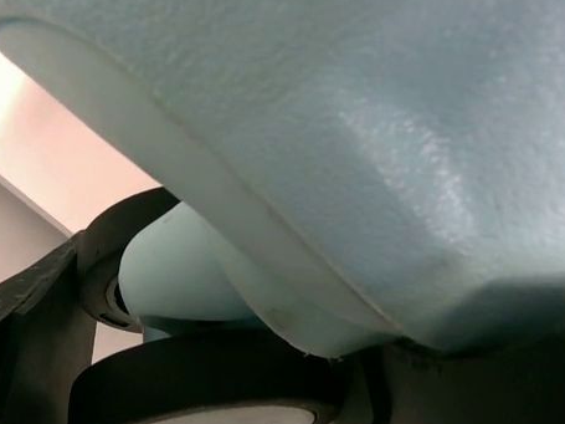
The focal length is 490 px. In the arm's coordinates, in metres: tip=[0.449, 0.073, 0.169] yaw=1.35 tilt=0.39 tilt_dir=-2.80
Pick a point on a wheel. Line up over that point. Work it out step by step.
Wheel: pixel (209, 396)
Going straight down, the gripper lands at: (273, 82)
Error right in the picture ≈ 0.016 m, after correcting for the viewing angle (in raw pixels, the point is left of the landing spot)
Error up in the picture ≈ 0.016 m, after correcting for the viewing angle (in raw pixels, the point is below the landing spot)
Picture right, in the arm's axes = (cos(yaw), sin(yaw)) = (cos(1.35), sin(1.35)) = (0.219, 0.976)
Picture up, in the arm's axes = (-sin(yaw), cos(yaw)) = (-0.976, 0.219)
Move = error right * picture right + error up * picture up = 0.016 * (0.219, 0.976) + 0.016 * (-0.976, 0.219) = (-0.012, 0.019) m
New position = tip + move = (0.449, 0.073) + (-0.012, 0.019) = (0.437, 0.092) m
Distance to move = sqrt((-0.012)^2 + 0.019^2) = 0.022 m
Lined up before the move (within 0.02 m)? 0.022 >= 0.02, so no
